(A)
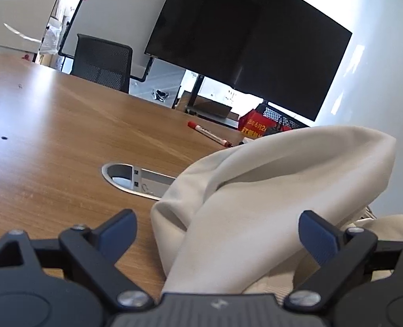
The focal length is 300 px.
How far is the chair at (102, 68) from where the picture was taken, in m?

Around 1.30 meters.

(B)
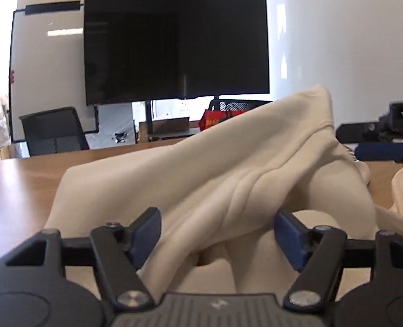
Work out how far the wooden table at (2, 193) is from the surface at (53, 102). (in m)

Around 1.08 meters.

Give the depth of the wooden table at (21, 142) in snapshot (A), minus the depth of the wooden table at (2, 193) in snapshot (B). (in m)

-0.15 meters.

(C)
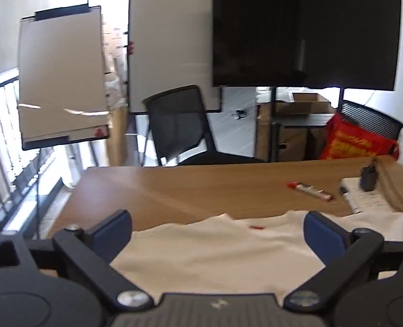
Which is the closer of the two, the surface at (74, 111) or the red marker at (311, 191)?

The red marker at (311, 191).

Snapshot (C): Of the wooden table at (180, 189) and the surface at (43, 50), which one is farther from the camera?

The surface at (43, 50).

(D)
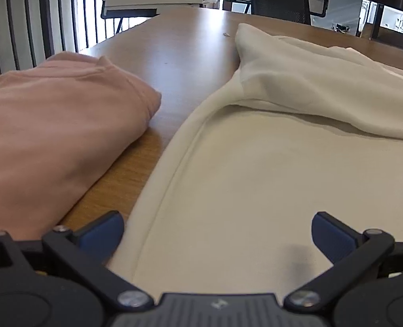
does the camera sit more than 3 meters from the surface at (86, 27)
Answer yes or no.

No.

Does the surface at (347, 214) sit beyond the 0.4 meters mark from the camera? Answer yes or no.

No.

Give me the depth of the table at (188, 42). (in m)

Around 0.44 meters.

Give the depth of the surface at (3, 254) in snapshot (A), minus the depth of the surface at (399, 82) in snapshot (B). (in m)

-1.17 meters.

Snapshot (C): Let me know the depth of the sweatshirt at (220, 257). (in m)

Around 0.52 meters.

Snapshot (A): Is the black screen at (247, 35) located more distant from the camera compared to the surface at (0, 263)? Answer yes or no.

Yes.

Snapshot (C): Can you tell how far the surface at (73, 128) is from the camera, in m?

Around 1.43 meters.

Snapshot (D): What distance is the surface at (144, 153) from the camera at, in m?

Around 0.21 meters.

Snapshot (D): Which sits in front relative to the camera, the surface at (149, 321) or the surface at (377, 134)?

The surface at (149, 321).

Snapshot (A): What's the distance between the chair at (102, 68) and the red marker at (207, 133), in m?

Around 0.80 meters.

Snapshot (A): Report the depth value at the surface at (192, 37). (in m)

Around 1.42 meters.

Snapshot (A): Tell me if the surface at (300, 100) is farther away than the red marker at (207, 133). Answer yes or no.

Yes.

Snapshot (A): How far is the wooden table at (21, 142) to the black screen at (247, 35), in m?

Around 1.38 meters.

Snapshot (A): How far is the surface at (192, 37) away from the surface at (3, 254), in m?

Around 1.51 meters.

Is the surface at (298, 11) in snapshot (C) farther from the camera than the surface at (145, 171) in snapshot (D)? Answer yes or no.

Yes.

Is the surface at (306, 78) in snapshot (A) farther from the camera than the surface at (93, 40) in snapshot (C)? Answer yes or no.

Yes.

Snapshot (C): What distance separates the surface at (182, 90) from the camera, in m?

Around 1.37 meters.

